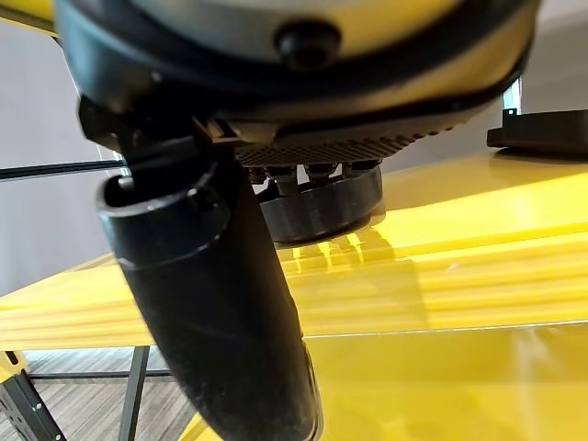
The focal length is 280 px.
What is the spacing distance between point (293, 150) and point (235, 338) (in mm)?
50

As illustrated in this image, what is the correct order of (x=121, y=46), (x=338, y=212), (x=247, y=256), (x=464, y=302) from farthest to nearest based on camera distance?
(x=338, y=212) → (x=464, y=302) → (x=247, y=256) → (x=121, y=46)

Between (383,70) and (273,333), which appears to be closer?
(383,70)

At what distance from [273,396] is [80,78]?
8.7cm

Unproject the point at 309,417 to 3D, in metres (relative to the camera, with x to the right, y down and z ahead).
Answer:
(0.005, 0.062, 0.091)

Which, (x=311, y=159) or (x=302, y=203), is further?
(x=302, y=203)

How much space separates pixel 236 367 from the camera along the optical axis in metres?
0.072

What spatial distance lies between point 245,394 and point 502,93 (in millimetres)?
97

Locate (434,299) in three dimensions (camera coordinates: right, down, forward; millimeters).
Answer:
(81, 40, 159)

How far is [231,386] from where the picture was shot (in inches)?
2.90

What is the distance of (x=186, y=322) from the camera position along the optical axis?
0.065 metres

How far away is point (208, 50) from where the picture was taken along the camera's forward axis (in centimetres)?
4.6

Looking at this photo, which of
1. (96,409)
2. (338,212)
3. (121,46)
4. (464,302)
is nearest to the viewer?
(121,46)

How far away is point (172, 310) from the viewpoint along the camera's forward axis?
0.064 meters

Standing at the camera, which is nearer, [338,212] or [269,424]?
[269,424]

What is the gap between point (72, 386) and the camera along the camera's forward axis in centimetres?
128.9

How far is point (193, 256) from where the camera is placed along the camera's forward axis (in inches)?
2.37

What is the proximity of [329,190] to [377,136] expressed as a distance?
0.417ft

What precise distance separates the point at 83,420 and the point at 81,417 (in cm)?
2.9

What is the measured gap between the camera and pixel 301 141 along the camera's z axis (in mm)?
64

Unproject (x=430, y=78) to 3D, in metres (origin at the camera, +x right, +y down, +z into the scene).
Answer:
(0.025, -0.027, 0.050)

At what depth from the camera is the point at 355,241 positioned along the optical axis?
0.195 m

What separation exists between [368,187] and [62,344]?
33.0 centimetres
